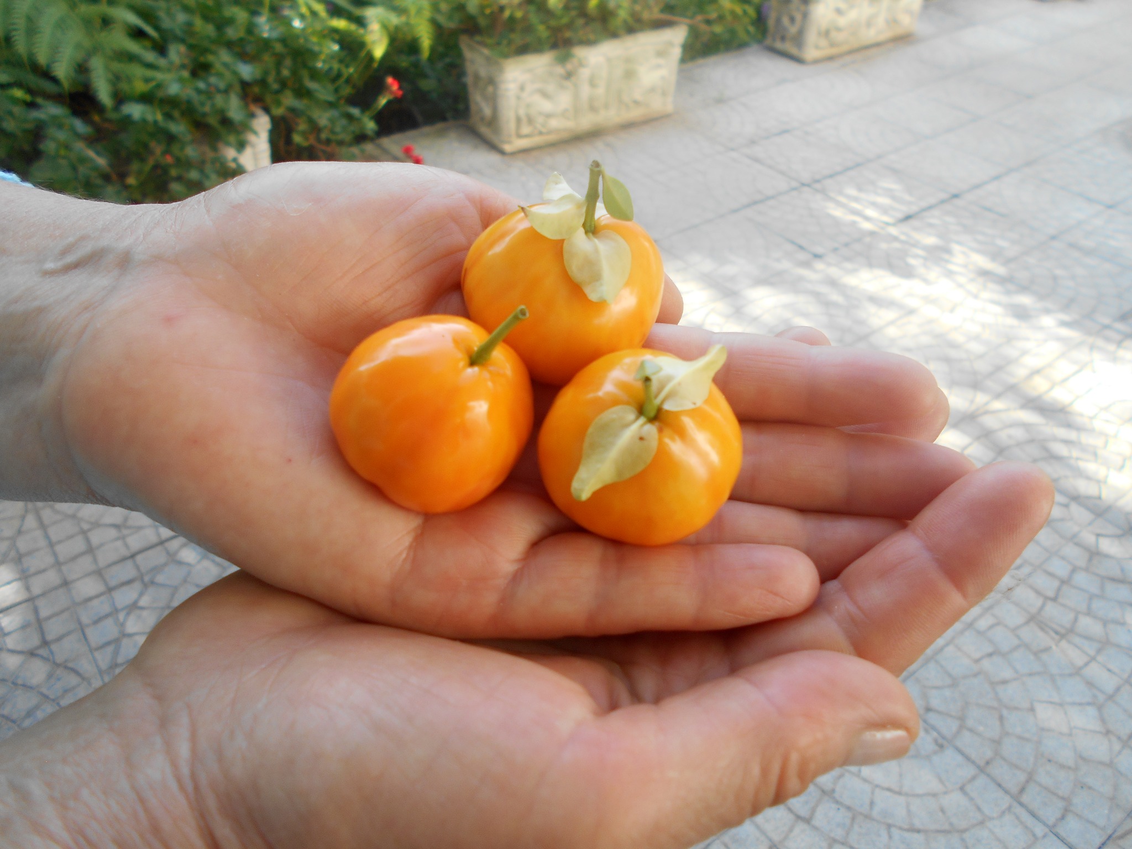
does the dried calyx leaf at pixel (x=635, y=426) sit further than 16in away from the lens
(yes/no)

no

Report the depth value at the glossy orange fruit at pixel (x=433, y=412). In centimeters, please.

Looks like 22.1cm.

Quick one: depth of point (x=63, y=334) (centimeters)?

The depth is 25.1cm.

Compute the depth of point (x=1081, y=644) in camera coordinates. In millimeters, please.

Its depth is about 317mm.

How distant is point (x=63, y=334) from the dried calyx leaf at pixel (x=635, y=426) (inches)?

Just about 5.2in.

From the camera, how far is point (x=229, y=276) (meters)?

It's about 0.266m away.

